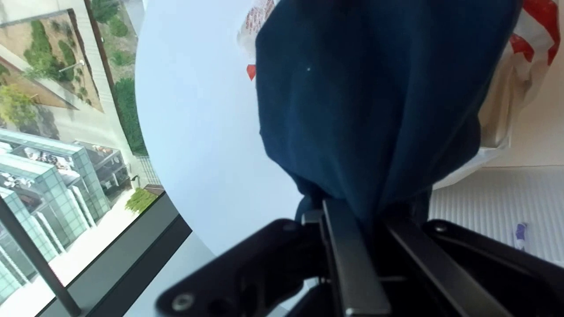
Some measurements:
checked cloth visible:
No.
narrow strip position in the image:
x=521, y=231
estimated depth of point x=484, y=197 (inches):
16
